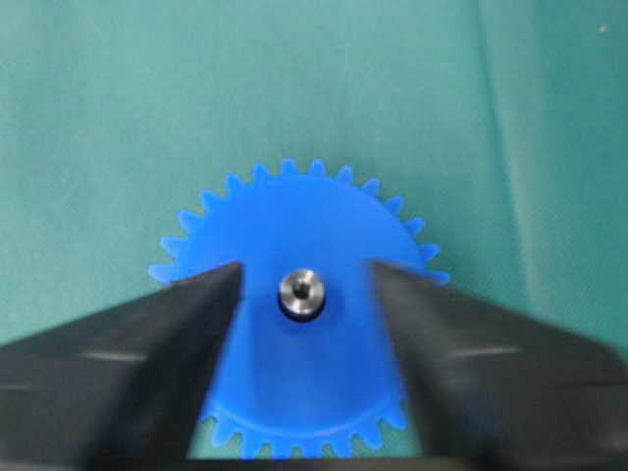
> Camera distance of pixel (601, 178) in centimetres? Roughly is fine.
22
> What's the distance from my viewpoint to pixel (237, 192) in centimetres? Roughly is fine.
18
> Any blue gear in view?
Yes.
